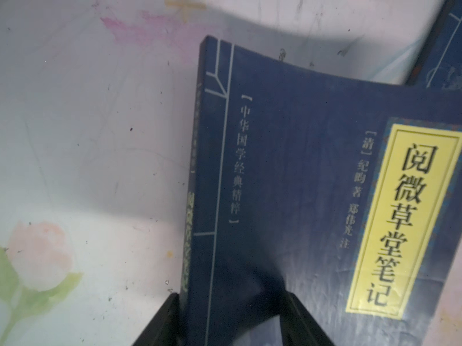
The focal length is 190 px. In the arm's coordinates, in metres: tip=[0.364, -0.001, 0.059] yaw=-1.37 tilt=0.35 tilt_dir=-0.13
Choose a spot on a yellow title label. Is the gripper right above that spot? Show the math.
Yellow title label: pixel (404, 222)
Spot straight below the gripper: (231, 294)
Gap right in the picture: about 0.084 m
Gap up in the picture: about 0.033 m
Picture right, in the arm's axes = (cos(yaw), sin(yaw)) = (cos(-1.37), sin(-1.37)) = (0.199, -0.980)
Picture up, in the arm's axes = (-sin(yaw), cos(yaw)) = (0.980, 0.199)
Move = gap right * picture right + gap up * picture up = 0.084 * (0.199, -0.980) + 0.033 * (0.980, 0.199) = (0.049, -0.076) m
Target = tip + move = (0.364, -0.001) + (0.049, -0.076) = (0.413, -0.077) m
Length of the move = sqrt(0.049^2 + (-0.076)^2) = 0.090 m
Lined up (within 0.02 m)? 0.090 >= 0.02, so no
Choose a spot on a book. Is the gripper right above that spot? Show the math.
Book: pixel (305, 194)
Spot straight below the gripper: (231, 294)
Gap right in the picture: about 0.036 m
Gap up in the picture: about 0.046 m
Picture right, in the arm's axes = (cos(yaw), sin(yaw)) = (cos(-1.37), sin(-1.37)) = (0.199, -0.980)
Picture up, in the arm's axes = (-sin(yaw), cos(yaw)) = (0.980, 0.199)
Move = gap right * picture right + gap up * picture up = 0.036 * (0.199, -0.980) + 0.046 * (0.980, 0.199) = (0.052, -0.026) m
Target = tip + move = (0.364, -0.001) + (0.052, -0.026) = (0.416, -0.027) m
Length of the move = sqrt(0.052^2 + (-0.026)^2) = 0.058 m
Lined up (within 0.02 m)? 0.058 >= 0.02, so no
